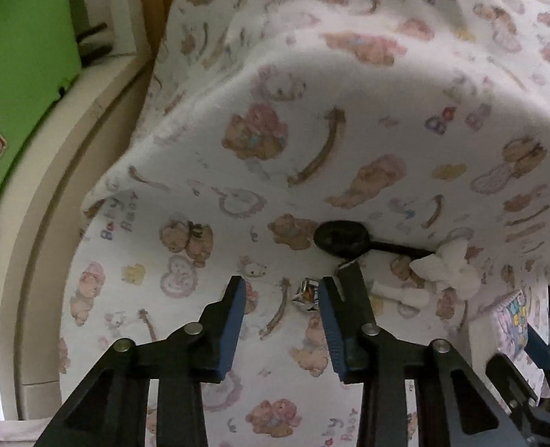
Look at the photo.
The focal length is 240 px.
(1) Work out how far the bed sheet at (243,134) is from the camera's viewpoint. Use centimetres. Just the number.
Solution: 9.0
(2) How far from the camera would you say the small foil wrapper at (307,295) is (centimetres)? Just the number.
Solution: 15.1
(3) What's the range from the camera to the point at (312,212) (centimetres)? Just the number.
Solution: 14.1
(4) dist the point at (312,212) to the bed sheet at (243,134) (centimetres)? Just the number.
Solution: 6.8
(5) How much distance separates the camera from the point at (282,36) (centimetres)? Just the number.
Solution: 7.7
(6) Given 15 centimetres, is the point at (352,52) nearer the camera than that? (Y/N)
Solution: Y
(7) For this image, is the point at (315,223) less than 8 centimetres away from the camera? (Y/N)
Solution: N
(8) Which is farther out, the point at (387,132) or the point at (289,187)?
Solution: point at (289,187)
